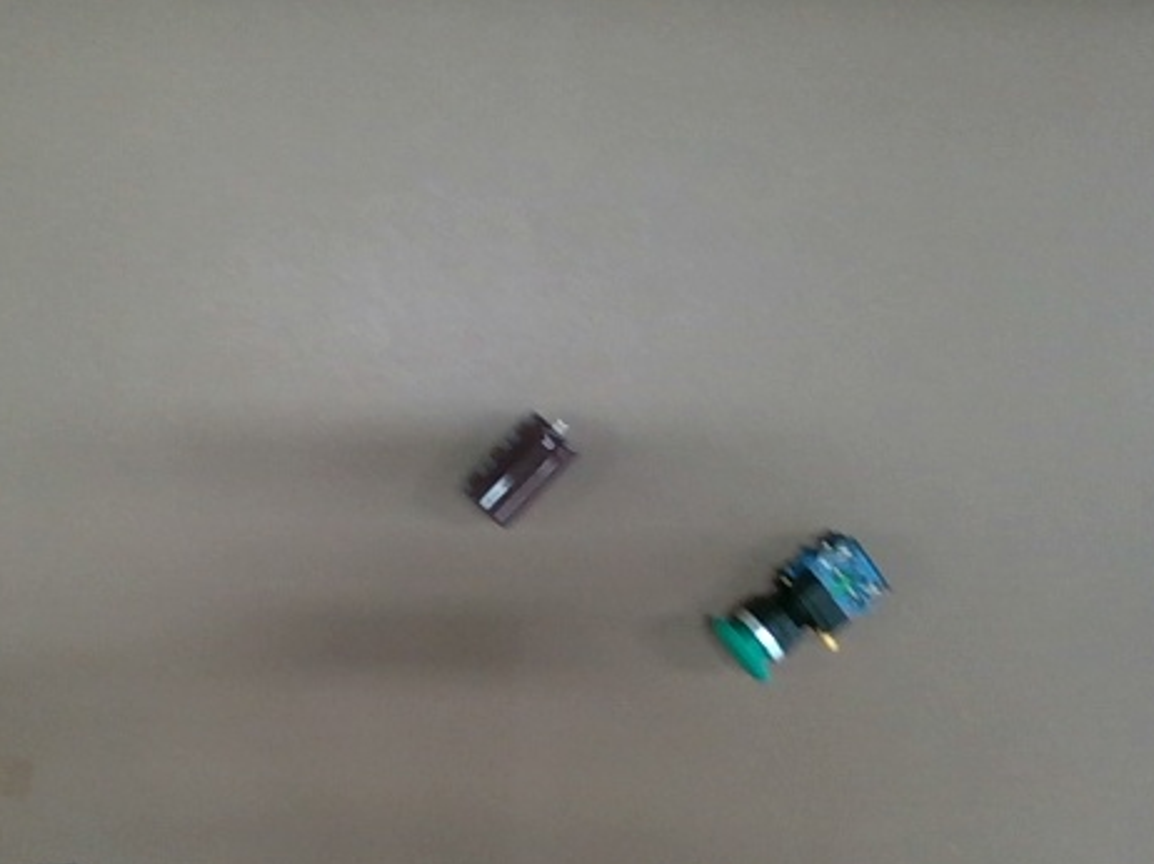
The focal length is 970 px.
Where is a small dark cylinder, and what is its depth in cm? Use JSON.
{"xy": [520, 470], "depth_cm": 45.6}
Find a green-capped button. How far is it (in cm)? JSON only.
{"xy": [788, 613], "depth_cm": 46.8}
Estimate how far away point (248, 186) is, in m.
0.457
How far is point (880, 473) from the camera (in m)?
0.474
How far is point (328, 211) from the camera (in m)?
0.458
